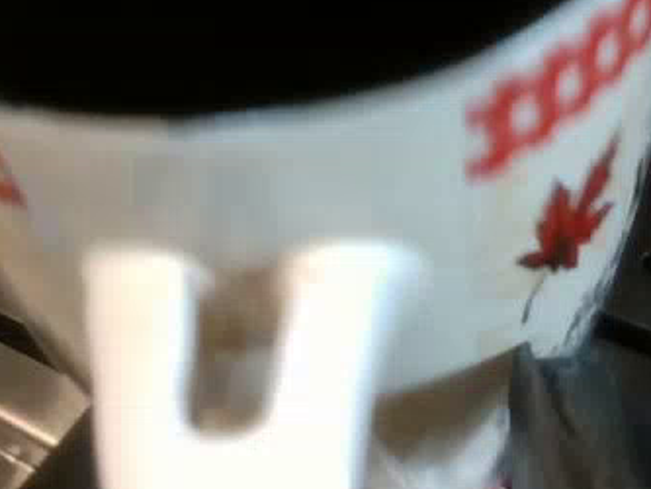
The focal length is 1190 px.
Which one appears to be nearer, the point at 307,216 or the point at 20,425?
the point at 307,216

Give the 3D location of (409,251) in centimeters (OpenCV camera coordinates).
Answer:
(0.8, 0.1, 11.9)

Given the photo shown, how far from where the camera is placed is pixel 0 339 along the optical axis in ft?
0.69

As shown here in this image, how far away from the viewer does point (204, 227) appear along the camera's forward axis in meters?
0.11

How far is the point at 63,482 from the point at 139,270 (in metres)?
0.02

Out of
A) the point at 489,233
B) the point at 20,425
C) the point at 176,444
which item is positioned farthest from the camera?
the point at 20,425

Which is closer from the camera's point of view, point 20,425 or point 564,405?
point 564,405

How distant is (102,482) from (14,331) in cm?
11.5

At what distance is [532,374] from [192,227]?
0.129 feet

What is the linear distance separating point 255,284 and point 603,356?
0.303ft

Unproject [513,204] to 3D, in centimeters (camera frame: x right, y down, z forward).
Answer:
(1.9, -0.4, 12.2)

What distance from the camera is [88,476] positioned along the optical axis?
9.9 cm

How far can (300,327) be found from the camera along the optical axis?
109mm

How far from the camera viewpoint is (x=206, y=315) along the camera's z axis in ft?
0.39

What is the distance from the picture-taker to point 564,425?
4.40 inches

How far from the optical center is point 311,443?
0.10 meters

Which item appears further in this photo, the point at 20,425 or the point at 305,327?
the point at 20,425

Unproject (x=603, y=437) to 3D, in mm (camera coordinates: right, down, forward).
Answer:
(24, 17, 105)

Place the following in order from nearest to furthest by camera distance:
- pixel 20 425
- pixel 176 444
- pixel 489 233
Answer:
pixel 176 444 → pixel 489 233 → pixel 20 425

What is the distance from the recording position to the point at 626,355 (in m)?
0.19

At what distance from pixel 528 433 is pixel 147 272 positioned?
0.04 m

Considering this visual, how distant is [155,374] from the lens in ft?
0.35

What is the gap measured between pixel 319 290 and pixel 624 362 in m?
0.09
